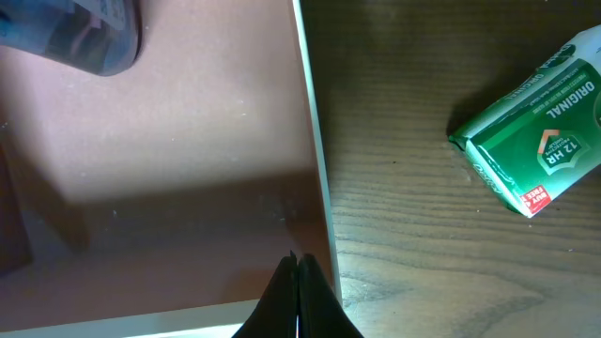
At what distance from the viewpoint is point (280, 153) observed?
17.9 centimetres

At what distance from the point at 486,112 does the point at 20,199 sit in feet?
0.920

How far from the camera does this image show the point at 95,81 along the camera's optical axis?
0.177m

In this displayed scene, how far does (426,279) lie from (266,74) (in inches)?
6.18

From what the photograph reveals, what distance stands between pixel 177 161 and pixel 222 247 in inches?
2.33

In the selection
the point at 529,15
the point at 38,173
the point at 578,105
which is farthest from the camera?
the point at 38,173

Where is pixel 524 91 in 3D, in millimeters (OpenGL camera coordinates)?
(114, 38, -152)

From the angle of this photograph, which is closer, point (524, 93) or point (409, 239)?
point (524, 93)

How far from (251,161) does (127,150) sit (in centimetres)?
7.6

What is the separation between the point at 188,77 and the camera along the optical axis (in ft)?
0.574

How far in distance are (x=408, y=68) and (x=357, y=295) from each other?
14.0cm

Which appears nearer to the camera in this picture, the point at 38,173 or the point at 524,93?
the point at 524,93

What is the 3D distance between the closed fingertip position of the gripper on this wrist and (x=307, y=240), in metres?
0.089

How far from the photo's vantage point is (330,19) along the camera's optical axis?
0.557ft

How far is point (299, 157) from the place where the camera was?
0.179 meters

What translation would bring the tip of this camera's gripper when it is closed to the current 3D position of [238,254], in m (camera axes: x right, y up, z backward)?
(-0.037, -0.019, -0.094)

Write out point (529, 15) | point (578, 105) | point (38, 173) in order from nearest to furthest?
1. point (578, 105)
2. point (529, 15)
3. point (38, 173)

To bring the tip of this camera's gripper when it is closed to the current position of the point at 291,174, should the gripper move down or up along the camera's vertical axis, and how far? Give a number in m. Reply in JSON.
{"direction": "up", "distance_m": 0.031}

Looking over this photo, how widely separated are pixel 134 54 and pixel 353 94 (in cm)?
12.7

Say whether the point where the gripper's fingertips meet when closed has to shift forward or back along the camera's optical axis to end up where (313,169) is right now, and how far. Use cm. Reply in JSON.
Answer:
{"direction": "forward", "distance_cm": 8.4}

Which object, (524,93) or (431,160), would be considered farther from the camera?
(431,160)

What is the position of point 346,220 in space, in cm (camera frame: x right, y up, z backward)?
(2.9, -3.2, -18.4)

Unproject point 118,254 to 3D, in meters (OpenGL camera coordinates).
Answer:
(-0.114, -0.055, -0.192)

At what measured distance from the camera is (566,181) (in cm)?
14.9

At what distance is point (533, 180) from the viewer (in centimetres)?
14.9

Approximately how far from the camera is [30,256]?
0.640ft

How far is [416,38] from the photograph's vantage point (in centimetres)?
16.9
